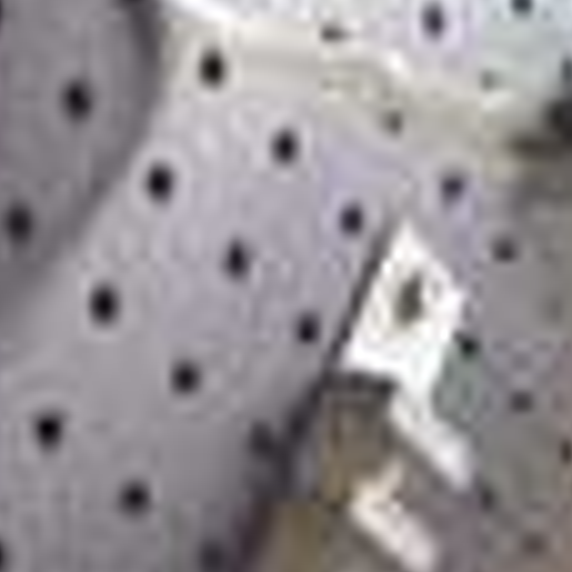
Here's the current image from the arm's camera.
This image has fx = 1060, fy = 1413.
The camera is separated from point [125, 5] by 9.1 inches.
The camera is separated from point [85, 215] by 9.0 inches.
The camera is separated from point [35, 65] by 8.6 inches.
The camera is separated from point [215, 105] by 9.6 inches.
